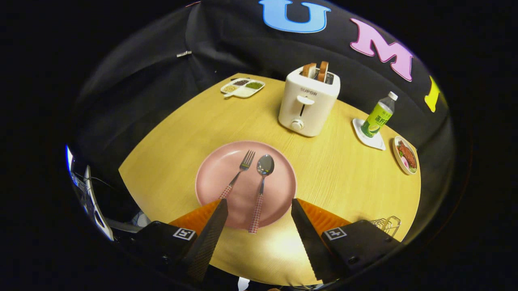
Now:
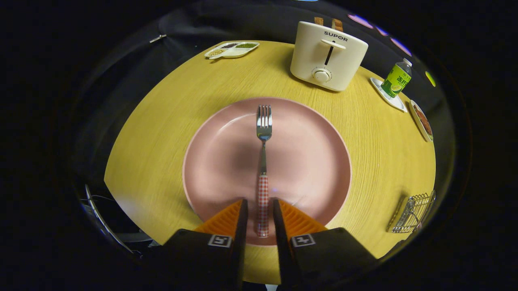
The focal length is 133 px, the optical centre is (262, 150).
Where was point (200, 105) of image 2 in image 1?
[211, 137]
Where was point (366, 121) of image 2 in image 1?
[329, 160]
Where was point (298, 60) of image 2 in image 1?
[283, 110]
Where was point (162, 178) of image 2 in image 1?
[176, 179]
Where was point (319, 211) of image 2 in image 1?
[270, 216]
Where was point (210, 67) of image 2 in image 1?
[223, 103]
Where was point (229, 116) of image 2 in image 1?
[227, 150]
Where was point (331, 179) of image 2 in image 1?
[282, 198]
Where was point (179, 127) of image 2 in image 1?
[194, 149]
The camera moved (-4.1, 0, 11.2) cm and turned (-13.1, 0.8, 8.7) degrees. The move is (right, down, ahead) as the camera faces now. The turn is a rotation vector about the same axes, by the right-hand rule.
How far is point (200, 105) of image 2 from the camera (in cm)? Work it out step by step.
In image 1: (211, 137)
Lens distortion: too large to triangulate
Estimated depth ≈ 21.4 cm
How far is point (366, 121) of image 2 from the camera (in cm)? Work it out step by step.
In image 1: (329, 160)
Lens distortion: too large to triangulate
Estimated depth ≈ 20.0 cm
